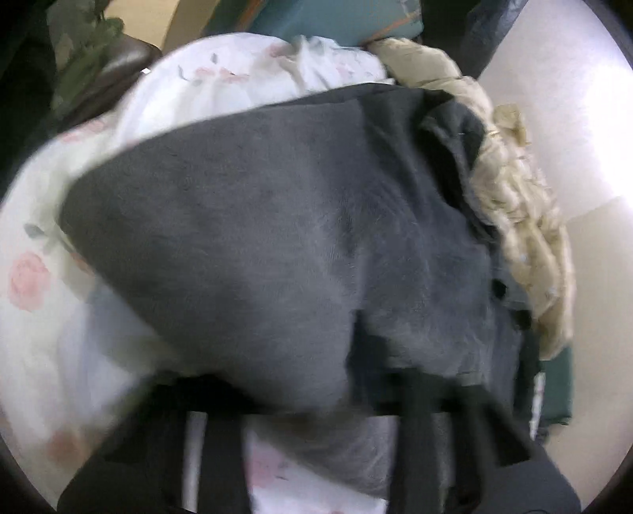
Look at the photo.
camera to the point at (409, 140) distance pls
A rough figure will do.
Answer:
20 centimetres.
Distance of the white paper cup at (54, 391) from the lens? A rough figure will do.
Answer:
I don't see the white paper cup anywhere in the frame.
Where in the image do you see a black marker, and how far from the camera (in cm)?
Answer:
No black marker in view, so I can't say.
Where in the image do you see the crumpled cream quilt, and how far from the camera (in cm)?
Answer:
(514, 197), 48 centimetres
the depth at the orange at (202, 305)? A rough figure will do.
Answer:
I'd need a view that shows the orange, and this one doesn't.
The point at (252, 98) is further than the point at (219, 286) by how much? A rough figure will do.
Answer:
5 centimetres.
